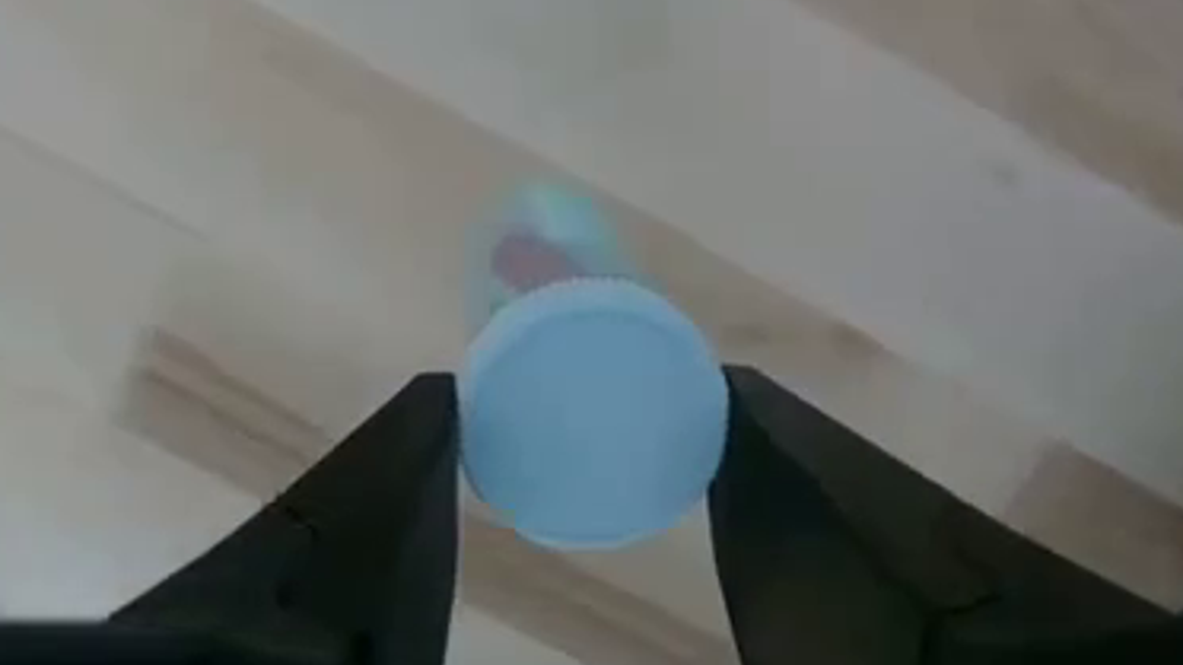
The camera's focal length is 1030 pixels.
I'd like the distance from the camera to the white cap seen at x=586, y=377. No need to be exact.
approx. 10 cm

Does the width of the white cap seen at x=586, y=377 exceed 1.3 cm? Return a boolean.
true

